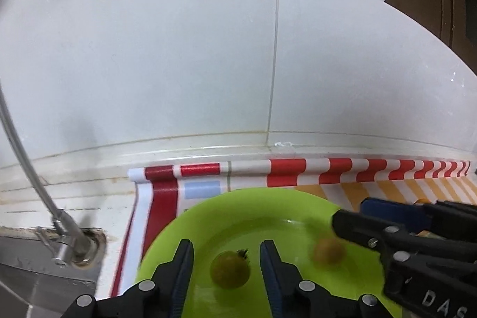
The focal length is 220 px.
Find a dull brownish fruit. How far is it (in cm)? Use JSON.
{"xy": [229, 270], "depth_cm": 14.7}
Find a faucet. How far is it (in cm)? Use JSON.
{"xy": [75, 247], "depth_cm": 18.1}
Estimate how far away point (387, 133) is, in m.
0.239
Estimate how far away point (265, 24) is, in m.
0.151
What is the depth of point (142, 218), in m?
0.220
